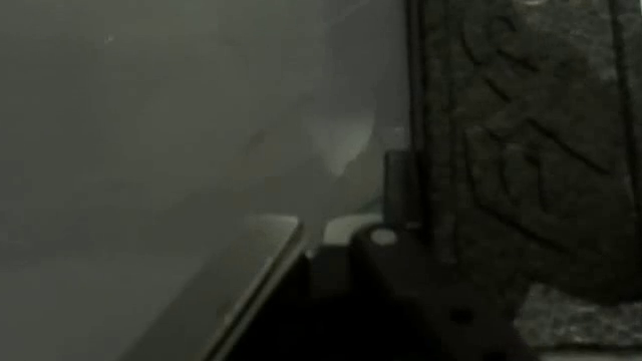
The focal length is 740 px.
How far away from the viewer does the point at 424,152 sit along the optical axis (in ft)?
0.489

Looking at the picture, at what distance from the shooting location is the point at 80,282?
181 millimetres

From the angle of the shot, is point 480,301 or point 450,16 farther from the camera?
point 450,16

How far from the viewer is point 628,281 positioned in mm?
137

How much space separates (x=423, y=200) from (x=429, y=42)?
0.033 m

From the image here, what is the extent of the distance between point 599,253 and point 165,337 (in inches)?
3.28

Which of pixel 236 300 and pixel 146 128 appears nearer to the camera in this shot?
pixel 236 300

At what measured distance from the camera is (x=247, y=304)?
106 mm

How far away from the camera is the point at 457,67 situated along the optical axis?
0.148 m

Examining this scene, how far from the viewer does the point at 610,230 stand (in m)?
0.140

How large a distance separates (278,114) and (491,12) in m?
0.058

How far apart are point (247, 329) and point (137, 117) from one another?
0.091 metres

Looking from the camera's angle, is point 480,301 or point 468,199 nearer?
point 480,301

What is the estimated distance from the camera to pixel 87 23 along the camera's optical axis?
17.9 centimetres

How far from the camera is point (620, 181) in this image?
0.467 feet

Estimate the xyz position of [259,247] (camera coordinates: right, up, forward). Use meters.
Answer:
(-0.009, -0.010, 0.118)

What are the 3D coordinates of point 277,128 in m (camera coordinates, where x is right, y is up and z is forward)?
(-0.010, 0.013, 0.180)

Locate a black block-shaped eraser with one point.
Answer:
(530, 60)
